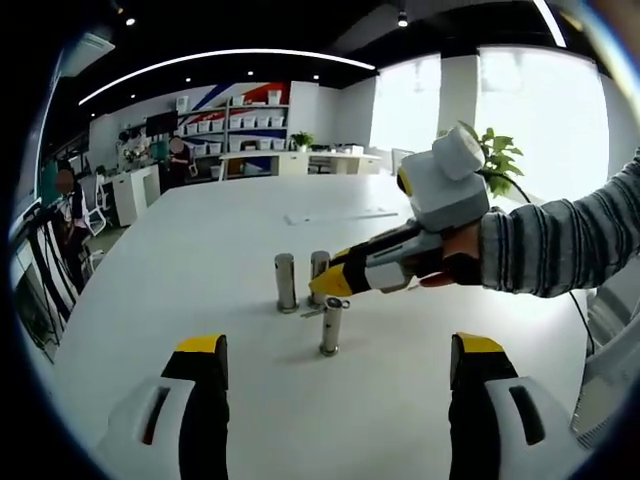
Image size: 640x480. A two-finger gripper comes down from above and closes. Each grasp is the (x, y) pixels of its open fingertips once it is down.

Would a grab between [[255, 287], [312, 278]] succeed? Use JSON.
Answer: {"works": false, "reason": "blocked"}

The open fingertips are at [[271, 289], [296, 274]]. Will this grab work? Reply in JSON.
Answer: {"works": true}

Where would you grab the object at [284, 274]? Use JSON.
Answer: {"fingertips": [[265, 271], [306, 296]]}

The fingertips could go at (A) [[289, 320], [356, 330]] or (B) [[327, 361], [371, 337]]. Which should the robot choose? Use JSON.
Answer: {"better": "A", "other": "misses"}

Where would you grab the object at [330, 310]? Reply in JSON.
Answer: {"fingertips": [[307, 336], [349, 316]]}

